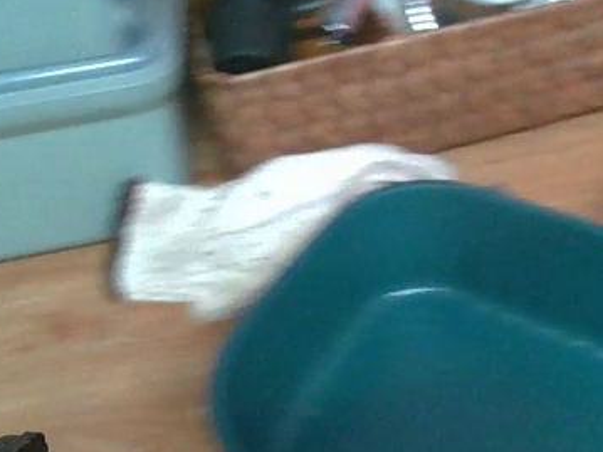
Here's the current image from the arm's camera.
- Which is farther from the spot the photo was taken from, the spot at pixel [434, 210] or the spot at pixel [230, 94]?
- The spot at pixel [230, 94]
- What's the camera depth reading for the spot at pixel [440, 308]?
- 12.7 inches
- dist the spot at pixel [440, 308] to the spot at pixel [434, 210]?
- 2.1 inches
